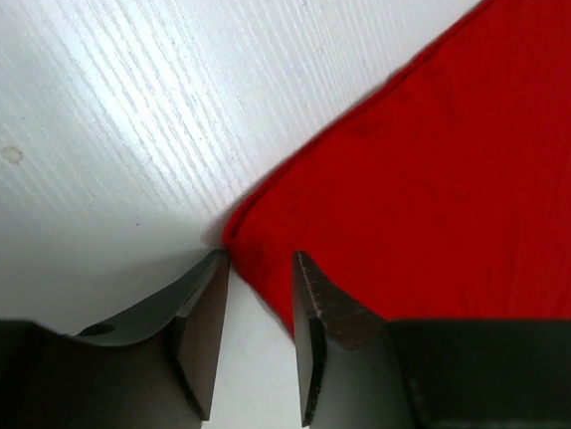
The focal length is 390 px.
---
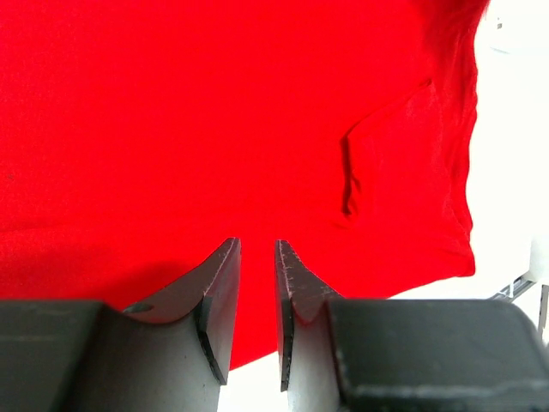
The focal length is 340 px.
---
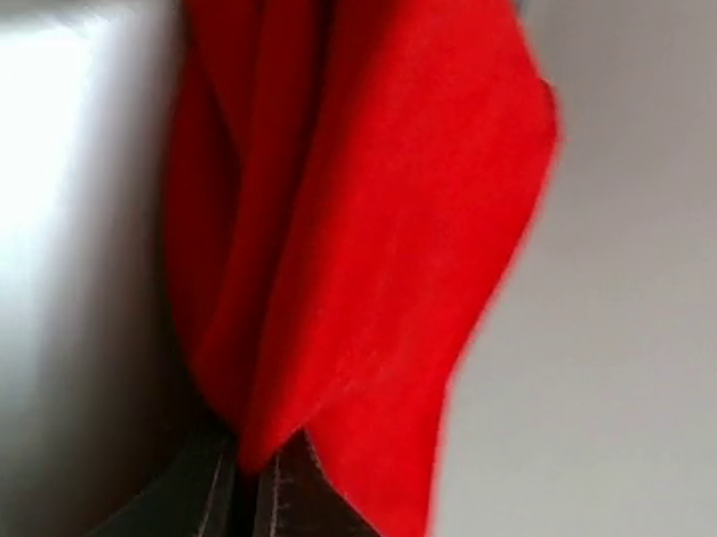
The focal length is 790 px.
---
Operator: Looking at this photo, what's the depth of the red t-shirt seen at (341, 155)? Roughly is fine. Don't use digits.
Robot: twelve centimetres
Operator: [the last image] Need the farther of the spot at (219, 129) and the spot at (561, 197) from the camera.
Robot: the spot at (561, 197)
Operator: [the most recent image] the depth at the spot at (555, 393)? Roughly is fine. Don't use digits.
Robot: forty-six centimetres
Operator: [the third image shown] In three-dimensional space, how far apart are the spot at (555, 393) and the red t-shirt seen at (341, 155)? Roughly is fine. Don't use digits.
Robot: thirty-seven centimetres
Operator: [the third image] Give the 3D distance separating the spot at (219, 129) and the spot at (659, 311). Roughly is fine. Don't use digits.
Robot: thirty-five centimetres
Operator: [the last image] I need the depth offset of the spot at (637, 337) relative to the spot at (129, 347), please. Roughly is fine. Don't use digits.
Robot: thirty-one centimetres
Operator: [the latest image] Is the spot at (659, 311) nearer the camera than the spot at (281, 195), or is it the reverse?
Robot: the spot at (281, 195)
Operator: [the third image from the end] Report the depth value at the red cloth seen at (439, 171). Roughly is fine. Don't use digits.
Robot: twenty-two centimetres
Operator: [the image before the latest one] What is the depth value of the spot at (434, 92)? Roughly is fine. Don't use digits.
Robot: thirty-six centimetres
